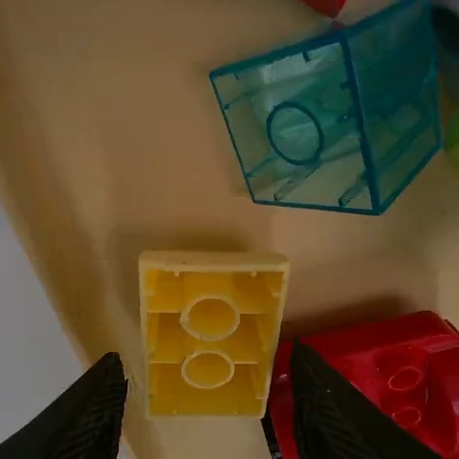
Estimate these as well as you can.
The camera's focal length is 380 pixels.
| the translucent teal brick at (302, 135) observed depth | 3 in |
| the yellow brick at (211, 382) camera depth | 4 in |
